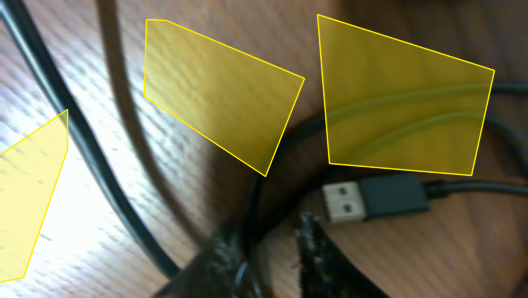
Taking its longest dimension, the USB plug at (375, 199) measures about 4 cm.
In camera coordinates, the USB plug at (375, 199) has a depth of 10 cm.
